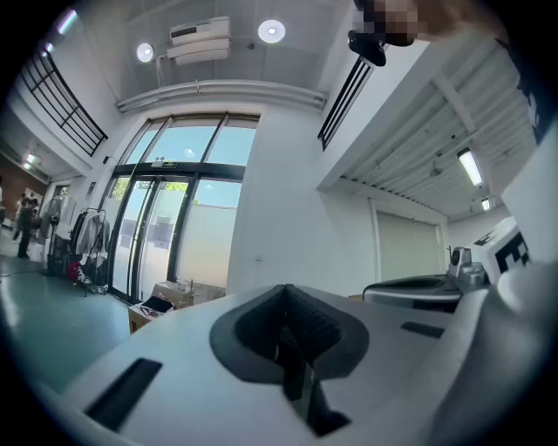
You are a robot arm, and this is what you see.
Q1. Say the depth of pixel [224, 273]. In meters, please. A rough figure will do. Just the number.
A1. 1.74

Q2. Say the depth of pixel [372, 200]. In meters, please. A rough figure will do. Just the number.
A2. 2.24

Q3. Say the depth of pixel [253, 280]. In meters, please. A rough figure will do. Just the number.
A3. 1.53

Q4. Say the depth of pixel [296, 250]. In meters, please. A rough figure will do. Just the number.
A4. 1.73

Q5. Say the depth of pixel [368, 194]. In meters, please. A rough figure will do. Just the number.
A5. 2.22

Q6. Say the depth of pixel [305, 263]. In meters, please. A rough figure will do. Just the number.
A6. 1.70

